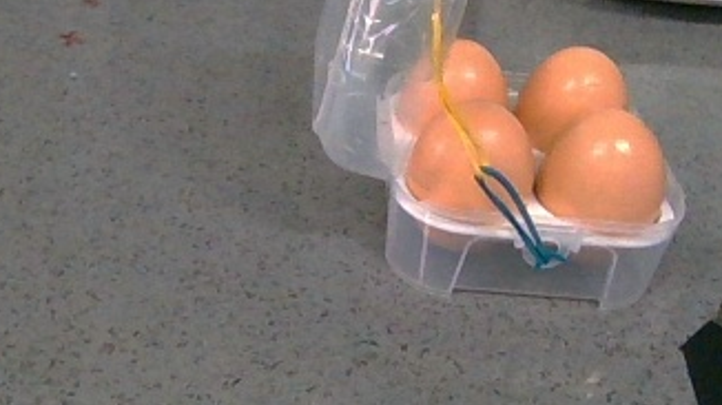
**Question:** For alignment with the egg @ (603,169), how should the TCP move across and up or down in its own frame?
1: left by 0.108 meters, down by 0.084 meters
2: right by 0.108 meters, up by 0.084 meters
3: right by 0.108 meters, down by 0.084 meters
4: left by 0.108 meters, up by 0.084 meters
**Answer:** 3

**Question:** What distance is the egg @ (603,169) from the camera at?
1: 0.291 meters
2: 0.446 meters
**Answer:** 1

